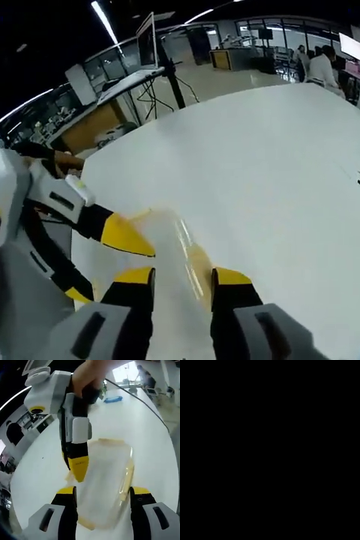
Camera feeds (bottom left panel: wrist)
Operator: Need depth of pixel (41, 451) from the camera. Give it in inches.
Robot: 19.8 in
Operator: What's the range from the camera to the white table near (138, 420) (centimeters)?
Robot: 31.5 cm
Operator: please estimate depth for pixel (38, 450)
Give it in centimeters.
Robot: 55.6 cm
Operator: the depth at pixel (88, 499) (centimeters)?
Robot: 18.5 cm
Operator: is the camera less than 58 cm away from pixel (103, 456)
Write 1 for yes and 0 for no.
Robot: 1
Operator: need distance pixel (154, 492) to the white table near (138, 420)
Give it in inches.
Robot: 12.9 in
